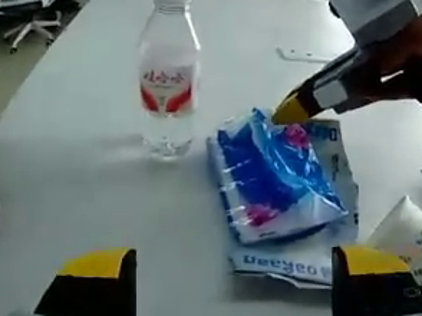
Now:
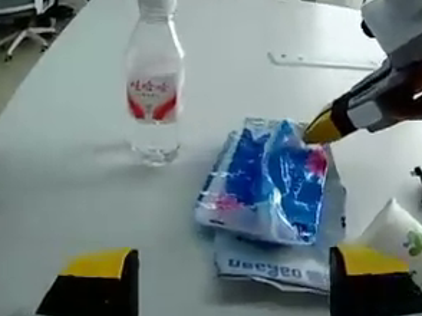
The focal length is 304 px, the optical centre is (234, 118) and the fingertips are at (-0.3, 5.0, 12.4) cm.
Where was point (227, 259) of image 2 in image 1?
[242, 255]
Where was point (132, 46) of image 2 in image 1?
[146, 38]
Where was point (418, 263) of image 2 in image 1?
out of view
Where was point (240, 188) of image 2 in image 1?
[252, 184]
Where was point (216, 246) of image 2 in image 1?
[230, 242]
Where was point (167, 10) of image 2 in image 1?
[184, 1]
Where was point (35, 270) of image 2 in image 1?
[42, 267]
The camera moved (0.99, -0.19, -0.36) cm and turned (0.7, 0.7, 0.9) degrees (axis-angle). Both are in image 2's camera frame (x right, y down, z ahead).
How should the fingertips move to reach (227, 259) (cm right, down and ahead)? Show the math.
Match in image 1: (242, 255)
Lens distortion: too large to triangulate
Depth by eye ≈ 21.4 cm
Right of the camera ≈ -0.6 cm
Down from the camera ≈ 10.7 cm
Offset = (right, down, depth) - fingertips = (-0.6, 10.7, 21.4) - (-0.3, 5.0, 12.4) = (-0.3, 5.7, 9.0) cm
Between the fingers? no
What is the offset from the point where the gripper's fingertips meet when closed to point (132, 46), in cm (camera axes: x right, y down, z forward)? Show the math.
Match in image 1: (146, 38)
Lens distortion: too large to triangulate
Depth by eye ≈ 23.7 cm
Right of the camera ≈ -8.4 cm
Down from the camera ≈ -6.0 cm
Offset = (right, down, depth) - fingertips = (-8.4, -6.0, 23.7) - (-0.3, 5.0, 12.4) = (-8.1, -11.0, 11.3) cm
Between the fingers? no
